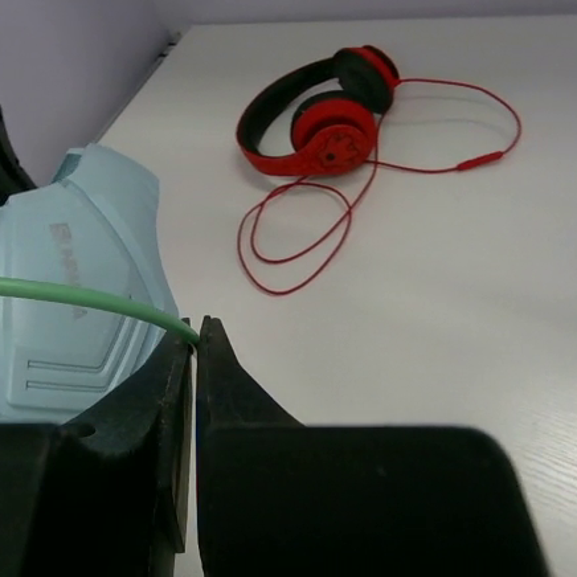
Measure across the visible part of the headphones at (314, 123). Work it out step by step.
True size ≈ 17.5 cm
Opposite edges: (245, 155), (396, 87)
Size in the image = √((396 - 245)² + (155 - 87)²) = 166 px
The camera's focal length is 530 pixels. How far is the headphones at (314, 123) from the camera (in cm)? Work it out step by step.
Depth = focal length × true size / size in the image = 530 × 17.5 / 166 = 55.9 cm
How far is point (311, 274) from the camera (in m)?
0.519
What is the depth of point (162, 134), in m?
0.765
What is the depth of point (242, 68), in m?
0.775
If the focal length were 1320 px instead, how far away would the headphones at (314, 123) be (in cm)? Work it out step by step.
Depth = focal length × true size / size in the image = 1320 × 17.5 / 166 = 139.2 cm
